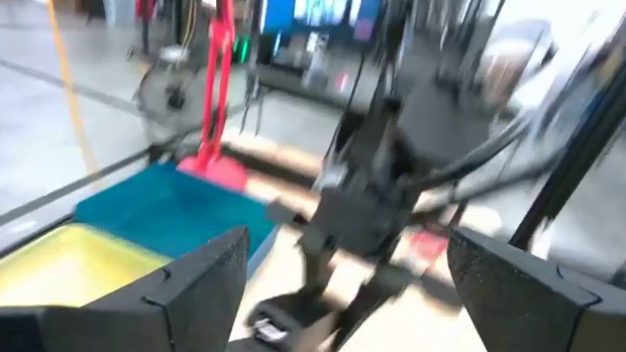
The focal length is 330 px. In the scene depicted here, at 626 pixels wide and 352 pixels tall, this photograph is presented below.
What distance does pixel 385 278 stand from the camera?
0.821 ft

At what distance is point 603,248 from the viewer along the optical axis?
2339 millimetres

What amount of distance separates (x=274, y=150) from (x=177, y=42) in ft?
13.495

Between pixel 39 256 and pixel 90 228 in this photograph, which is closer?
pixel 39 256

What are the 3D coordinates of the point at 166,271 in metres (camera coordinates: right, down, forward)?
(-0.033, 0.021, 0.073)

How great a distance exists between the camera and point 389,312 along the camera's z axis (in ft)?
1.599

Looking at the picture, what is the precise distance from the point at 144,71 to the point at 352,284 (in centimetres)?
425.6

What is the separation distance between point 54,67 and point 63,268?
389.7 centimetres

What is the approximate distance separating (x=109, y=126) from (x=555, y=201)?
115.67 inches

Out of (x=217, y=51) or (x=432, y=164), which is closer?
(x=432, y=164)

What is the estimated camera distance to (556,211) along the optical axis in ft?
1.945

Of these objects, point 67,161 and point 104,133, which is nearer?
point 67,161

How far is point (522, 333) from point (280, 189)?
0.671 meters

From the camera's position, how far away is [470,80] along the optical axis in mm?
231

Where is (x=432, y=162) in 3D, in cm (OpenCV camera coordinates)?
(7.9, -0.9, 21.5)

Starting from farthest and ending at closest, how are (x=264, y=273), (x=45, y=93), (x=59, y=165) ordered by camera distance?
(x=45, y=93) > (x=59, y=165) > (x=264, y=273)

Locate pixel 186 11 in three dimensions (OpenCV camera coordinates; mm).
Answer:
(-1567, -2037, 4050)

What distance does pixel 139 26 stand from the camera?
4.482 meters

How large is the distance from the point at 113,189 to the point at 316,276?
38.2 centimetres

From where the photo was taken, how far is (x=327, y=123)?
3426 millimetres

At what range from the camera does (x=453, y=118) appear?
219mm

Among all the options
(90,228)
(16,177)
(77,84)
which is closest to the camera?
(90,228)

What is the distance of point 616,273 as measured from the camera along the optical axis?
660 millimetres
